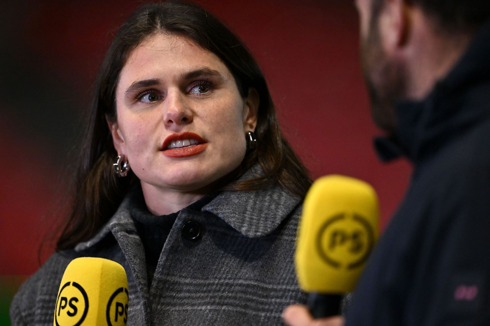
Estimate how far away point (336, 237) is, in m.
2.854
